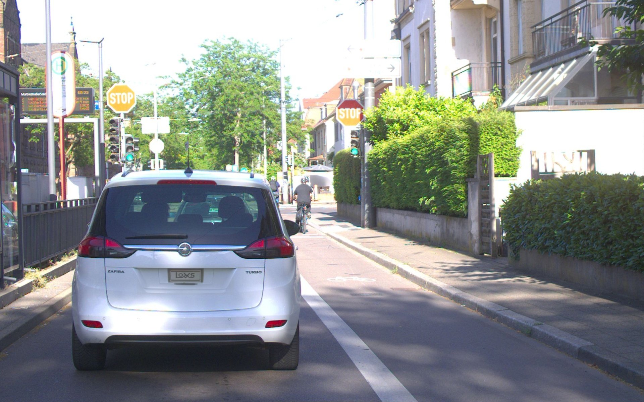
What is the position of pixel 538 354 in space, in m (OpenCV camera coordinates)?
(1.98, 1.42, 10.42)

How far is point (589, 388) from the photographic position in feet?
28.3

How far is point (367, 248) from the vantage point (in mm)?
26637

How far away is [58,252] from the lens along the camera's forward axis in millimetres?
17255

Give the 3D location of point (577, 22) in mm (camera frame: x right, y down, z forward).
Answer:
(7248, -4889, 32321)

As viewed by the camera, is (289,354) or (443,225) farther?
(443,225)

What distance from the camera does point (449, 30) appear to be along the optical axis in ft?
139

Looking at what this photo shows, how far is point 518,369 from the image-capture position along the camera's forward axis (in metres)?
9.49

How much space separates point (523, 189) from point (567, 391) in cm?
961

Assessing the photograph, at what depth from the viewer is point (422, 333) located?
39.2 ft

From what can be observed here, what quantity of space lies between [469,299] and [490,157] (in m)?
6.32

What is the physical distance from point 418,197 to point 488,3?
13.4 metres

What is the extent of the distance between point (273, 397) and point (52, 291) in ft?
23.6

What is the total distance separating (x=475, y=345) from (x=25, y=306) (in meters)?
5.22

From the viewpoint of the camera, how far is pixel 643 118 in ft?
70.3

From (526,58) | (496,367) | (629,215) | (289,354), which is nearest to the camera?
(289,354)

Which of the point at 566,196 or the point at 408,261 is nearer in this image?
the point at 566,196

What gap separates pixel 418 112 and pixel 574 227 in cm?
1686

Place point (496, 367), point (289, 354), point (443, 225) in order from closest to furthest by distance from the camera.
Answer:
point (289, 354) → point (496, 367) → point (443, 225)

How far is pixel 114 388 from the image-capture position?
27.6 ft

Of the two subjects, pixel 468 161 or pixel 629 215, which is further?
pixel 468 161

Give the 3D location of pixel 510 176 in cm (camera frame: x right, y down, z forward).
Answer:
(354, -39, 2132)

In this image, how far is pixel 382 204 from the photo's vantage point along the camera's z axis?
113ft
